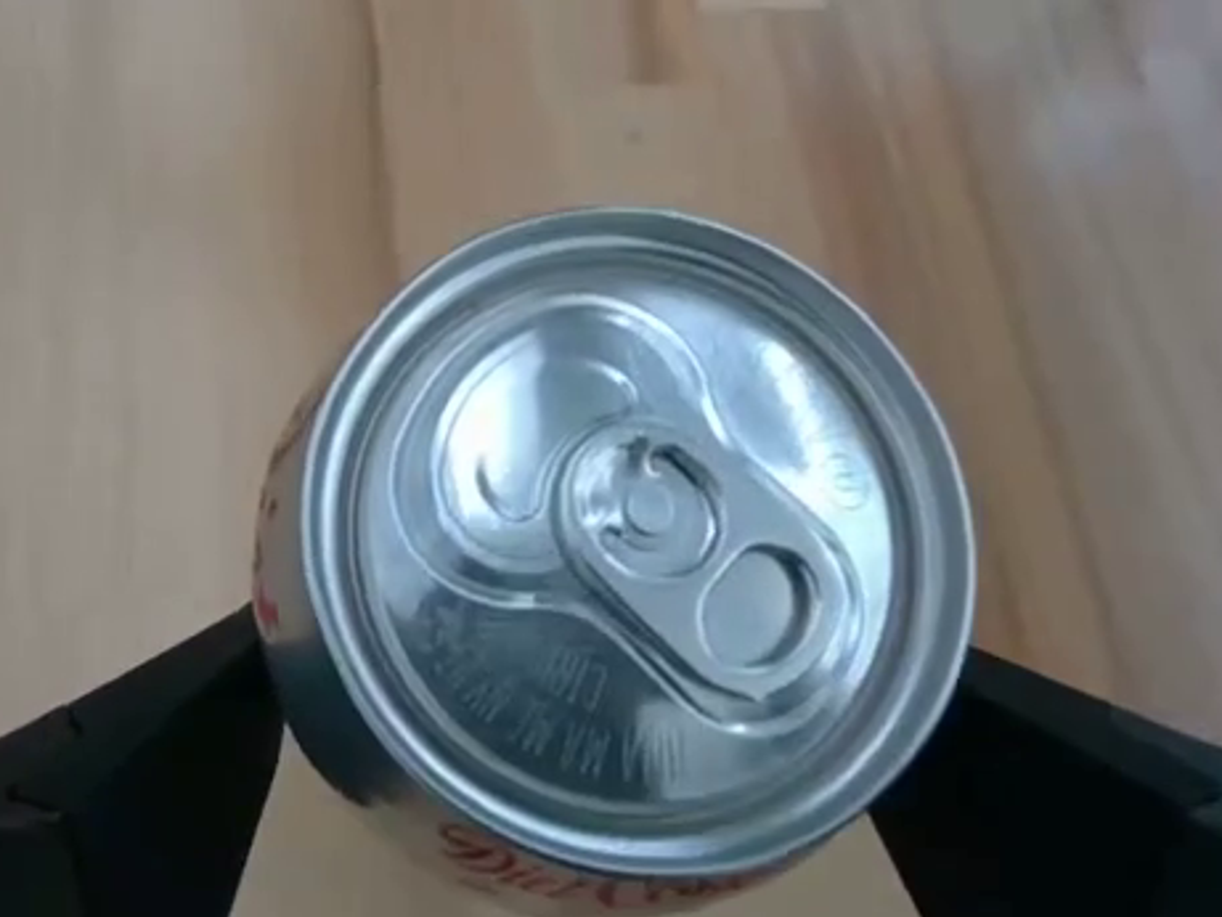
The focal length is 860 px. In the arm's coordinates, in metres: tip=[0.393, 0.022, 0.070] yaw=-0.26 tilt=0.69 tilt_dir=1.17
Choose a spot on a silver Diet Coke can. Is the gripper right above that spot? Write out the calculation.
Silver Diet Coke can: pixel (621, 541)
Going straight down, the gripper lands at: (568, 629)
Gap right in the image ≈ -0.004 m
Gap up in the image ≈ 0.001 m
Image right, in the arm's axes = (cos(yaw), sin(yaw)) = (cos(-0.26), sin(-0.26)) = (0.966, -0.257)
Image up, in the arm's axes = (-sin(yaw), cos(yaw)) = (0.257, 0.966)
Move = gap right × image right + gap up × image up = -0.004 × (0.966, -0.257) + 0.001 × (0.257, 0.966) = (-0.004, 0.002) m
Goal = tip + move = (0.393, 0.022) + (-0.004, 0.002) = (0.389, 0.024) m
Distance to move = √((-0.004)² + 0.002²) = 0.004 m
Lined up (within 0.02 m)? 0.004 < 0.02, so yes
